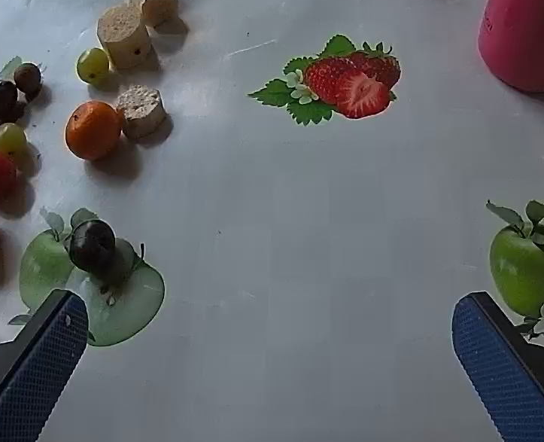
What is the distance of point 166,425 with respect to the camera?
0.199 meters

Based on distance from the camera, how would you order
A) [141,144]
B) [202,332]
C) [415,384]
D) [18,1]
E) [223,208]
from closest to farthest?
[415,384], [202,332], [223,208], [141,144], [18,1]

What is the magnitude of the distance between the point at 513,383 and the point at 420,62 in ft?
0.803

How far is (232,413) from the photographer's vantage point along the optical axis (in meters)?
0.200

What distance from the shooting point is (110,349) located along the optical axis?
216 millimetres

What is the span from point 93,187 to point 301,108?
0.438ft

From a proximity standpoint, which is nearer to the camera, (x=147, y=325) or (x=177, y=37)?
(x=147, y=325)

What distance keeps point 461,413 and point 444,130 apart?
6.20 inches

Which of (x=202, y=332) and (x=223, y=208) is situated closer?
(x=202, y=332)

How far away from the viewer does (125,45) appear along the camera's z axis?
286mm

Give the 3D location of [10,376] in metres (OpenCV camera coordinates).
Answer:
(-0.052, 0.033, 0.079)

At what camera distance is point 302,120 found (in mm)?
266

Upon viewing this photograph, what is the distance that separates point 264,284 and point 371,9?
21.5 cm

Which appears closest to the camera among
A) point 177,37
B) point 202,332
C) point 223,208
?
point 202,332

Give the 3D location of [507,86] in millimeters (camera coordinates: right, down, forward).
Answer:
(155, -84, 266)

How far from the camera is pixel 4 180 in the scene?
252 mm

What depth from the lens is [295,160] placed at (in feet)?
0.838

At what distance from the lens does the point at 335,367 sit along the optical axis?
0.672ft

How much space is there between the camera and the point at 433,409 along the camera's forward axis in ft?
0.626

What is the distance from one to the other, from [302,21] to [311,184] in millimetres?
135

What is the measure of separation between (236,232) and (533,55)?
0.674ft

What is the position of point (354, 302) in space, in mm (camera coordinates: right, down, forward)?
(39, 39, 218)
